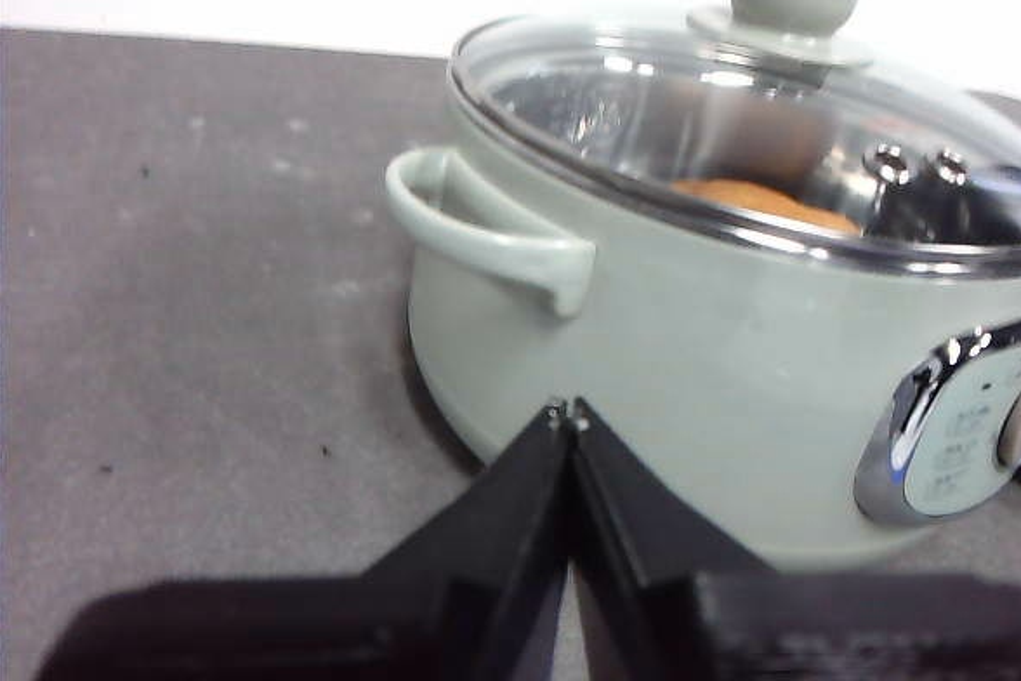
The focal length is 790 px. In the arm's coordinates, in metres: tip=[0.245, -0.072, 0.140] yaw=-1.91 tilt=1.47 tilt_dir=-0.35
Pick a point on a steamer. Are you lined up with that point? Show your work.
Steamer: pixel (693, 353)
Spot straight below the gripper: below the image
Error right in the image: about 0.042 m
Error up in the image: about 0.080 m
Image right, in the arm's axes = (cos(yaw), sin(yaw)) = (cos(-1.91), sin(-1.91)) = (-0.333, -0.943)
Image up, in the arm's axes = (-sin(yaw), cos(yaw)) = (0.943, -0.333)
Move = error right * image right + error up * image up = 0.042 * (-0.333, -0.943) + 0.080 * (0.943, -0.333) = (0.061, -0.066) m
New position = tip + move = (0.245, -0.072) + (0.061, -0.066) = (0.306, -0.138) m
Distance to move = sqrt(0.061^2 + (-0.066)^2) = 0.090 m
Lined up (within 0.02 m)? 0.090 >= 0.02, so no
